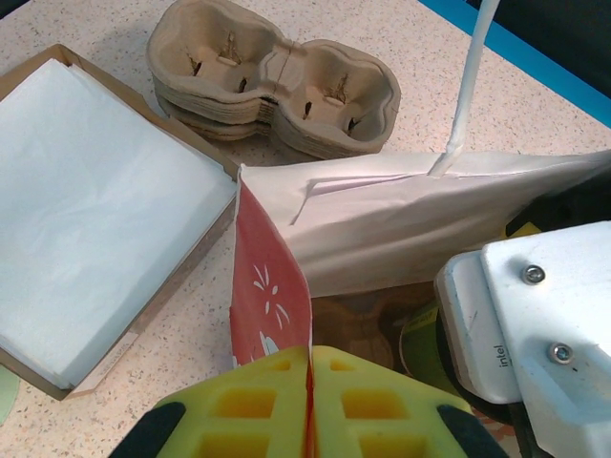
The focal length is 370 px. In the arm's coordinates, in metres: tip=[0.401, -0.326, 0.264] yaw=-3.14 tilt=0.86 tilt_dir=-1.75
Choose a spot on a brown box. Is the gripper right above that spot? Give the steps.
Brown box: pixel (60, 52)
Going straight down, the gripper lands at: (253, 369)
Offset right in the image ≈ -0.190 m
Offset up in the image ≈ 0.260 m
Image right, in the arm's axes = (cos(yaw), sin(yaw)) = (cos(-3.14), sin(-3.14)) = (-1.000, -0.002)
Image up, in the arm's axes = (-sin(yaw), cos(yaw)) = (0.002, -1.000)
Move = offset right · image right + offset up · image up = -0.190 · (-1.000, -0.002) + 0.260 · (0.002, -1.000) = (0.191, -0.260) m
Goal = tip + move = (0.401, -0.326) + (0.191, -0.260) = (0.592, -0.586) m
Distance to move = √(0.191² + (-0.260)²) = 0.323 m
Lined up (within 0.02 m)? 0.323 ≥ 0.02, so no
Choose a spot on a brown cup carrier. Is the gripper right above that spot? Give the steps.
Brown cup carrier: pixel (230, 76)
Going straight down, the gripper lands at: (253, 369)
Offset right in the image ≈ -0.041 m
Offset up in the image ≈ 0.257 m
Image right, in the arm's axes = (cos(yaw), sin(yaw)) = (cos(-3.14), sin(-3.14)) = (-1.000, -0.002)
Image up, in the arm's axes = (-sin(yaw), cos(yaw)) = (0.002, -1.000)
Move = offset right · image right + offset up · image up = -0.041 · (-1.000, -0.002) + 0.257 · (0.002, -1.000) = (0.042, -0.257) m
Goal = tip + move = (0.401, -0.326) + (0.042, -0.257) = (0.443, -0.583) m
Distance to move = √(0.042² + (-0.257)²) = 0.260 m
Lined up (within 0.02 m)? 0.260 ≥ 0.02, so no
